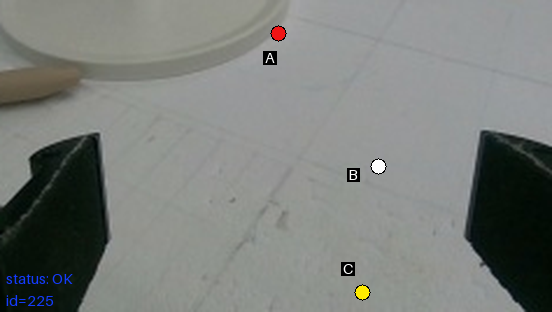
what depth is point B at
Around 25.1 centimetres.
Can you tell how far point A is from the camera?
Around 33.4 centimetres.
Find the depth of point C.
Around 20.1 centimetres.
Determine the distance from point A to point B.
Around 12.9 centimetres.
